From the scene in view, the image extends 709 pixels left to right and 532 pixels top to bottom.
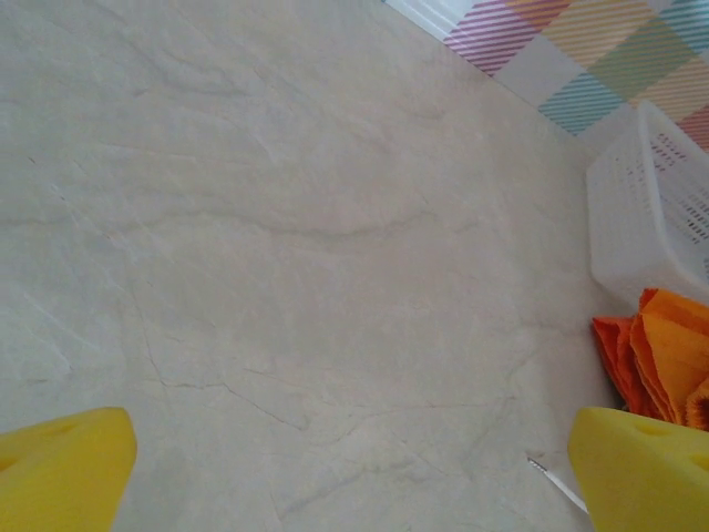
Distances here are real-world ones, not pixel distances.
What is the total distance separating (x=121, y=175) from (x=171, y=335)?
0.359 ft

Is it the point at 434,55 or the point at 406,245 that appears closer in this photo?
the point at 406,245

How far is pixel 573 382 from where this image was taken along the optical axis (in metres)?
0.441

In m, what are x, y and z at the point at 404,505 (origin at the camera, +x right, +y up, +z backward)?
(0.039, -0.165, -0.298)

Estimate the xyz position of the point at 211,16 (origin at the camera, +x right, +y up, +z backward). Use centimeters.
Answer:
(-11.6, 21.3, -36.6)

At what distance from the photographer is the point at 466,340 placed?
15.16 inches

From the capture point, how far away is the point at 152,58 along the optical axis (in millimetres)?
322

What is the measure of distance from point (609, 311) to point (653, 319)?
0.077 meters

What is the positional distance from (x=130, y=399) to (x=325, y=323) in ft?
0.442

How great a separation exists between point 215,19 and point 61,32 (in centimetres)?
12.3

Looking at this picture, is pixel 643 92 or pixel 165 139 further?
pixel 643 92

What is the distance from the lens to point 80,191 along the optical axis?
26.3 centimetres

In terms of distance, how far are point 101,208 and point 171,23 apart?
0.176m

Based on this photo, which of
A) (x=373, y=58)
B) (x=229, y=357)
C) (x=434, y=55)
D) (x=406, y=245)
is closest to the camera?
(x=229, y=357)

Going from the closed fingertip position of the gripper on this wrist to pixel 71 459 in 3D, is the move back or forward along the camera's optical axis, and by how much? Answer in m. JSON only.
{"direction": "back", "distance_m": 0.019}

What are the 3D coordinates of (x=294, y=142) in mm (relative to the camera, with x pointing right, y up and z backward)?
(-45, 105, -364)

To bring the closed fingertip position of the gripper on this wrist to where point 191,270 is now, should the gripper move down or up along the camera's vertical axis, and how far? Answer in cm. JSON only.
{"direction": "up", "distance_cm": 3.3}

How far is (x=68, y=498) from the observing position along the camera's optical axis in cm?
7.3

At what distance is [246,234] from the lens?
1.020 ft

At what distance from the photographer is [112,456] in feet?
0.283

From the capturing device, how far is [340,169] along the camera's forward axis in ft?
1.248

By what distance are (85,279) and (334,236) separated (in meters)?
0.176

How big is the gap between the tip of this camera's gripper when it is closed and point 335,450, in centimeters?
21.3

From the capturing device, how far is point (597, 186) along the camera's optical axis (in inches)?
22.51

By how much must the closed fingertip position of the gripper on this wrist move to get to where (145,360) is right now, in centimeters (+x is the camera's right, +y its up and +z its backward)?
(-11.7, -1.8, -15.6)

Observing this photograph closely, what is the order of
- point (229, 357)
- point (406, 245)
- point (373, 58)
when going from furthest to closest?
1. point (373, 58)
2. point (406, 245)
3. point (229, 357)

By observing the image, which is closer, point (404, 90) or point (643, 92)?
point (404, 90)
